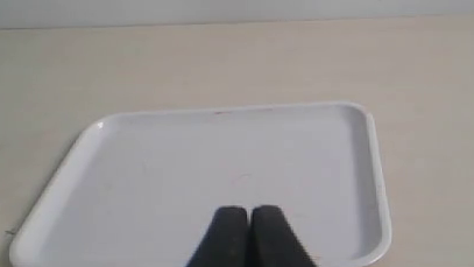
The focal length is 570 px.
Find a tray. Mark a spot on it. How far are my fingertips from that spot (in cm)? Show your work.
Where the fingertips would meet: pixel (252, 250), depth ≈ 12.0 cm
Tray: pixel (132, 198), depth ≈ 44.6 cm
Forward = object depth - fingertip depth = 44.6 - 12.0 = 32.6 cm
Right of the fingertips ≈ -8.9 cm
Down from the fingertips ≈ 5.1 cm
Total distance = sqrt(forward^2 + right^2 + down^2) = sqrt(32.6^2 + (-8.9)^2 + 5.1^2) = 34.2 cm
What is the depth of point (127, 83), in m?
0.622
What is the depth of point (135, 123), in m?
0.538
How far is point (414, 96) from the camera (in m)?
0.524
